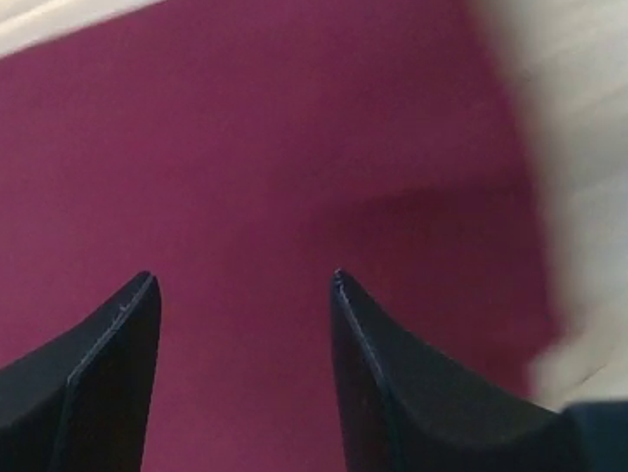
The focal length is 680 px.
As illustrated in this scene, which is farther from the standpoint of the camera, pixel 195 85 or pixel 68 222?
pixel 68 222

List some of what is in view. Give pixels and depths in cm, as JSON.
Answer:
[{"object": "cloth", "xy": [228, 124], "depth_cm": 18.9}]

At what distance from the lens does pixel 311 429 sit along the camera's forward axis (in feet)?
0.659

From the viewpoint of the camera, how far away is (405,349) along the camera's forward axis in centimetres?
10.1

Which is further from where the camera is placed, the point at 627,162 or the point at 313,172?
the point at 313,172

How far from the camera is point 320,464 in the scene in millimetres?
203

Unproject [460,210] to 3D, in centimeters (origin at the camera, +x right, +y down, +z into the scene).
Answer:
(3.6, -0.6, 17.1)

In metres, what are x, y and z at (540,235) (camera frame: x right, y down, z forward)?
(0.054, 0.000, 0.166)

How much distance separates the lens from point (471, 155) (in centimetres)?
16.7

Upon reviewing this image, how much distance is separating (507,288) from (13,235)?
0.158 meters

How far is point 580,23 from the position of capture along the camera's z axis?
152 millimetres

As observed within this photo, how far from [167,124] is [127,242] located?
40 mm

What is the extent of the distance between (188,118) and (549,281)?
4.16 inches

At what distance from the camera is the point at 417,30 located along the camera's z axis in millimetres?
164

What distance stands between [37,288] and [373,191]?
0.123 m

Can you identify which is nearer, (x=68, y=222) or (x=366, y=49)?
(x=366, y=49)

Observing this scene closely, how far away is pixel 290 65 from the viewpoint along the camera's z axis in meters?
0.178

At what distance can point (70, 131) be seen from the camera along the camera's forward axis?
0.208 m
